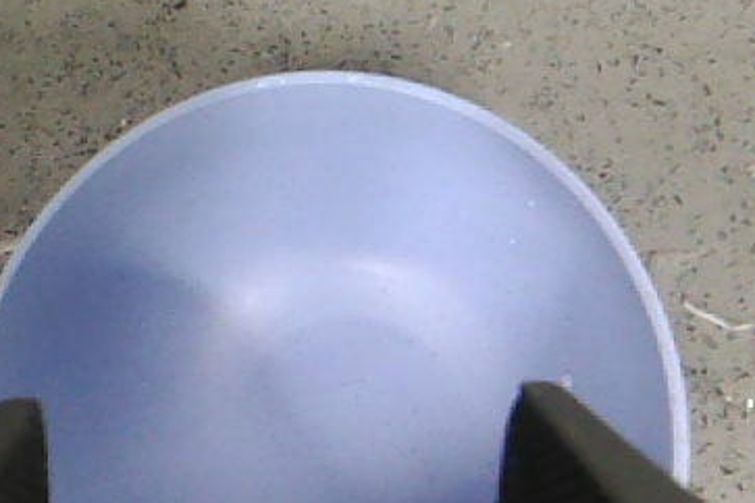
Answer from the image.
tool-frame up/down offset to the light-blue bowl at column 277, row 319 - down 62 millimeters
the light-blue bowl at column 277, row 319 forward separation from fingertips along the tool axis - 153 millimeters
